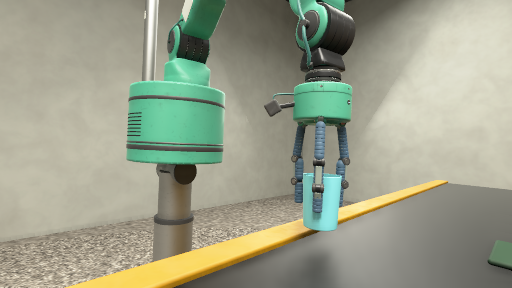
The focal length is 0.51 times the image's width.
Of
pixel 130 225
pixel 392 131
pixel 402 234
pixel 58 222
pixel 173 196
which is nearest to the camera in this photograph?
pixel 402 234

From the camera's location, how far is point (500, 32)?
12.376ft

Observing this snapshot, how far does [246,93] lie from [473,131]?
139.63 inches

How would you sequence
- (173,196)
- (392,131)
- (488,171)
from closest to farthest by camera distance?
(173,196)
(488,171)
(392,131)

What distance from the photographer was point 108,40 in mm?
3131

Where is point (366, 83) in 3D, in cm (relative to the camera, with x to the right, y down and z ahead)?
(210.3, -115.1, 507.8)

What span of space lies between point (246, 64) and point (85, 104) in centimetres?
263.7

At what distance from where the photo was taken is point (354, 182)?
5.177m

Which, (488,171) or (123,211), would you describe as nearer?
(123,211)

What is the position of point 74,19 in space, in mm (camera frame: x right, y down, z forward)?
(-1964, -1347, 2888)

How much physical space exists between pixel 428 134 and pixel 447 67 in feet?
3.534

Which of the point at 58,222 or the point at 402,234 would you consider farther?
the point at 58,222

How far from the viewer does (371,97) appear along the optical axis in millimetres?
5003

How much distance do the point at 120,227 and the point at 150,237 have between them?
536mm

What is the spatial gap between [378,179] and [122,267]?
4300 mm

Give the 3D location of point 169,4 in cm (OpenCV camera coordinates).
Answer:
(-118.6, -191.3, 365.9)

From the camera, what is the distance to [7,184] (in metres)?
2.543

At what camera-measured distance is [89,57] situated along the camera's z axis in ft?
9.835

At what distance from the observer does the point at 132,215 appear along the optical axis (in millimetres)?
3382

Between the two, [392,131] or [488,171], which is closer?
[488,171]

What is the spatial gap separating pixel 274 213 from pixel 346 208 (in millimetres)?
3438

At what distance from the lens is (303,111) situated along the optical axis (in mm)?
441

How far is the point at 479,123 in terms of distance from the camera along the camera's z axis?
12.792 ft
